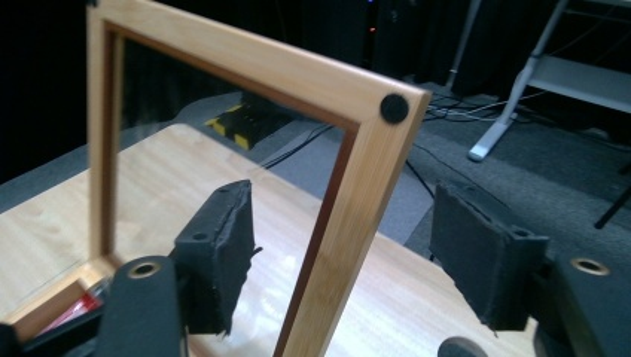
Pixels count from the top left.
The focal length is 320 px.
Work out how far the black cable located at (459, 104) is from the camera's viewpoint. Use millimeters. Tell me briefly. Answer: Somewhere near 1821mm.
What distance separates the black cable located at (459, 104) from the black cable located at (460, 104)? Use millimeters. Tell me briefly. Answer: ~8mm
